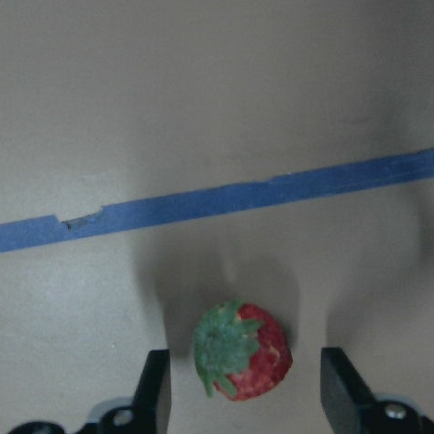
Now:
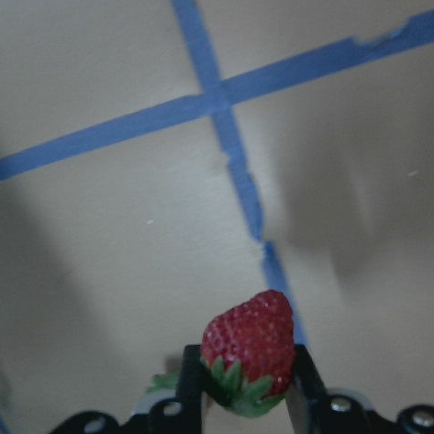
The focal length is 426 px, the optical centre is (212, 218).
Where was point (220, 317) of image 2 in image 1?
out of view
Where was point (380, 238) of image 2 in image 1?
[89, 405]
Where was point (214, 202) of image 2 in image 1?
out of view
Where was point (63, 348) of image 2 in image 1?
out of view
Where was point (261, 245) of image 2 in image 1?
out of view
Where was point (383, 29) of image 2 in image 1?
[79, 214]
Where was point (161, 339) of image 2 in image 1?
out of view
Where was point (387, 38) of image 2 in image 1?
[84, 222]
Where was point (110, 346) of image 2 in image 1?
out of view
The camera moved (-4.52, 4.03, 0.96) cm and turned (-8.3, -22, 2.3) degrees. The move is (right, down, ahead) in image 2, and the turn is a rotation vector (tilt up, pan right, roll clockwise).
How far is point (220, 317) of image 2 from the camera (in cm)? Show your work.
Match in image 1: out of view, so can't triangulate
Depth by eye ≈ 14.8 cm
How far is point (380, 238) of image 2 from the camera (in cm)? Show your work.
Match in image 1: (89, 405)
Lens distortion: small
Corrected for the turn = (89, 405) rotated by (8.3, 22, -2.3) degrees = (264, 332)
Parallax in x = 264 - 380 = -116 px
Pixels from centre = 264 - 212 = 52 px
Depth = (focal length × move right - pixels from centre × move ahead) / parallax = (426 × (-4.52) - 52 × 0.96) / (-116) = (-1925.52 - 49.92) / (-116) = -1975.44 / (-116) = 17.0 cm
